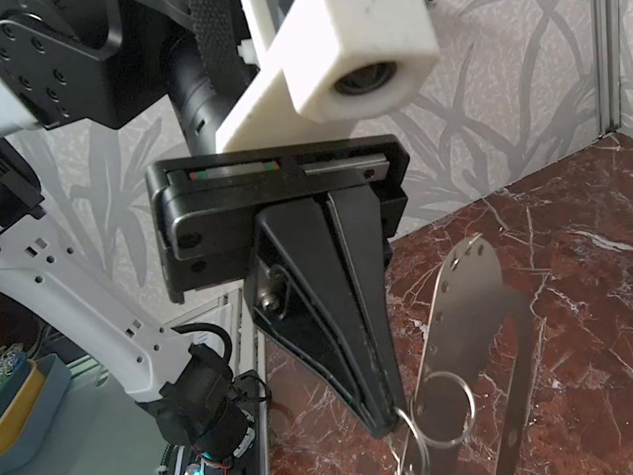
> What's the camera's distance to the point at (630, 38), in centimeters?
65 cm
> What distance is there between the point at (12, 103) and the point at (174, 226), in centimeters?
16 cm
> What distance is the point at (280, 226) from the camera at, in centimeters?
15 cm
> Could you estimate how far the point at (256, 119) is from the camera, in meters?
0.15 m
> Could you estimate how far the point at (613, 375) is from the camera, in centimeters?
41 cm
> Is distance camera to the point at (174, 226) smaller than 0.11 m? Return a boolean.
false
